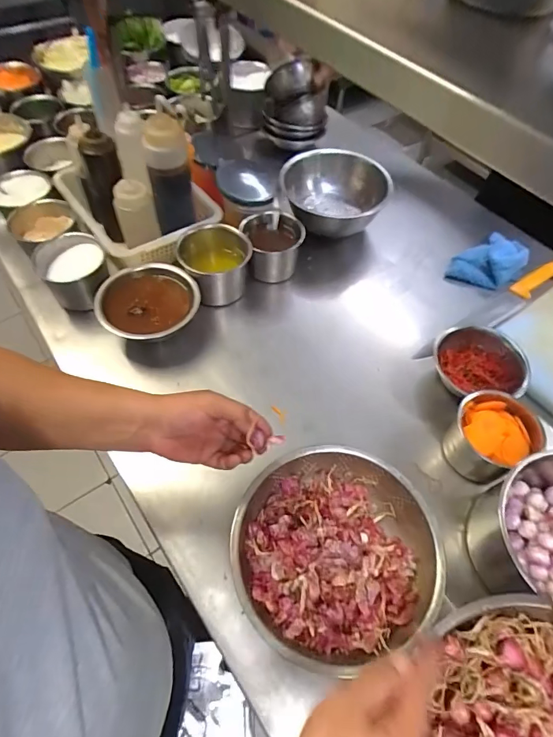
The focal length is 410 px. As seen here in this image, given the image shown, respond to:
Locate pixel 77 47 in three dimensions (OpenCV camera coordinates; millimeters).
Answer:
(-527, -852, 1089)

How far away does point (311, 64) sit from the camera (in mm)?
934

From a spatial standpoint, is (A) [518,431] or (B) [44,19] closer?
(A) [518,431]

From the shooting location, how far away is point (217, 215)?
0.808 metres

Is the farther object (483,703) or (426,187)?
(426,187)

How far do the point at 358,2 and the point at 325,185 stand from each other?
0.566 metres

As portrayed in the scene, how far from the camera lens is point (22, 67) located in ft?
3.577

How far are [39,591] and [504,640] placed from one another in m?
0.447

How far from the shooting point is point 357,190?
959 mm

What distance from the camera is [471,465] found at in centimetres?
62.1

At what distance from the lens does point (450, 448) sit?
2.156ft

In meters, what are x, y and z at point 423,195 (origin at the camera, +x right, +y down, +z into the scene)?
(0.360, -0.424, 1.003)

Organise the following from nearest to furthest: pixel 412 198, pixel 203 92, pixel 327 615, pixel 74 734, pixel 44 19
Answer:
pixel 74 734 < pixel 327 615 < pixel 412 198 < pixel 203 92 < pixel 44 19

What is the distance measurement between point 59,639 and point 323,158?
0.954 m

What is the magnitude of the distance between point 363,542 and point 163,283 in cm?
55.1

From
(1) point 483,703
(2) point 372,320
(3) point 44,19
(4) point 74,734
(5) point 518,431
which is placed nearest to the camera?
(4) point 74,734

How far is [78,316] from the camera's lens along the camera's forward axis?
80.4cm

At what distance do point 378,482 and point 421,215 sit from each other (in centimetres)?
65.1

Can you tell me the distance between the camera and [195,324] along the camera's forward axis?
0.803 meters

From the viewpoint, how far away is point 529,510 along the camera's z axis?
0.582 m

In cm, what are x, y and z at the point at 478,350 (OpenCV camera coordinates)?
(36.4, -3.3, 73.8)

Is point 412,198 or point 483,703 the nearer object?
point 483,703

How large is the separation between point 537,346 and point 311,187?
578 millimetres
